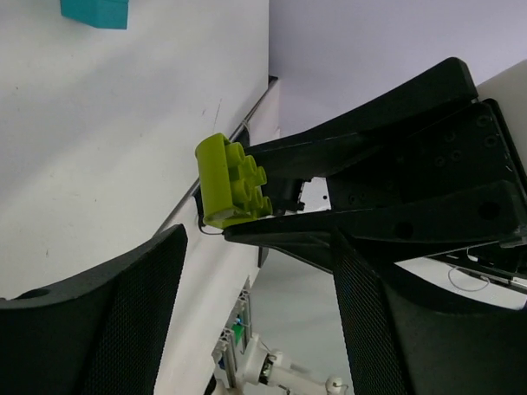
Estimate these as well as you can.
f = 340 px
Q1. How far must the arm move sideways so the gripper is aligned with the lime brick at pixel column 231, row 179? Roughly is fine.
A1. left by 1 cm

